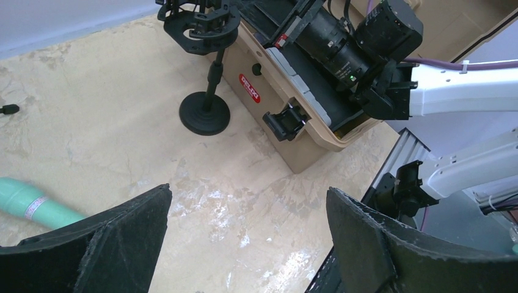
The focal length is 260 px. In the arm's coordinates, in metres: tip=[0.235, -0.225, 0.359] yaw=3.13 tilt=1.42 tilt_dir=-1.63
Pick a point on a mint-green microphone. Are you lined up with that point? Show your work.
Mint-green microphone: at (24, 201)
Going straight down, the gripper lands at: (192, 273)
Offset right in the image ≈ -0.245 m
Offset up in the image ≈ 0.074 m
Image right, in the arm's axes = (cos(yaw), sin(yaw)) = (cos(3.13), sin(3.13)) = (-1.000, 0.012)
Image up, in the arm's axes = (-sin(yaw), cos(yaw)) = (-0.012, -1.000)
Move = offset right × image right + offset up × image up = -0.245 × (-1.000, 0.012) + 0.074 × (-0.012, -1.000) = (0.244, -0.077) m
New position = tip + move = (0.235, -0.225) + (0.244, -0.077) = (0.479, -0.302) m
Length of the move = √(0.244² + (-0.077)²) = 0.256 m
Lined up (within 0.02 m)? 0.256 ≥ 0.02, so no
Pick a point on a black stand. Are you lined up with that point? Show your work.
Black stand: at (204, 108)
Going straight down, the gripper lands at: (192, 273)
Offset right in the image ≈ -0.023 m, after correcting for the viewing angle (in raw pixels, the point is right of the landing spot)
Offset up in the image ≈ 0.313 m
Image right, in the arm's axes = (cos(yaw), sin(yaw)) = (cos(3.13), sin(3.13)) = (-1.000, 0.012)
Image up, in the arm's axes = (-sin(yaw), cos(yaw)) = (-0.012, -1.000)
Move = offset right × image right + offset up × image up = -0.023 × (-1.000, 0.012) + 0.313 × (-0.012, -1.000) = (0.019, -0.313) m
New position = tip + move = (0.235, -0.225) + (0.019, -0.313) = (0.254, -0.538) m
Length of the move = √(0.019² + (-0.313)²) = 0.314 m
Lined up (within 0.02 m)? 0.314 ≥ 0.02, so no
